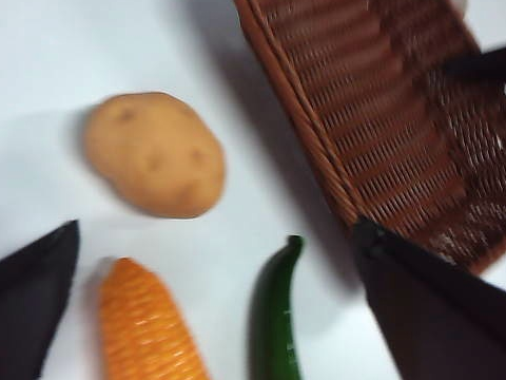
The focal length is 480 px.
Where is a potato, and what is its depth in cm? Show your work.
Location: (155, 154)
Endpoints: (105, 100), (209, 209)
Size in pixels = √((209 - 105)² + (209 - 100)²) = 151 px
Real size ≈ 8.8 cm
Distance from the camera = focal length · real size / size in pixels = 480 · 8.8 / 151 = 28.0 cm
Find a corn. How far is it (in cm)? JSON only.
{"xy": [149, 333], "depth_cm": 22.8}
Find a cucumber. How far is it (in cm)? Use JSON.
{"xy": [275, 328], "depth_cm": 28.4}
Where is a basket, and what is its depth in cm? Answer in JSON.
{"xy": [389, 86], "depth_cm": 41.9}
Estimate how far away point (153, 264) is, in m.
0.300
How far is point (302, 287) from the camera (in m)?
0.337
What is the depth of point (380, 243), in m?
0.114
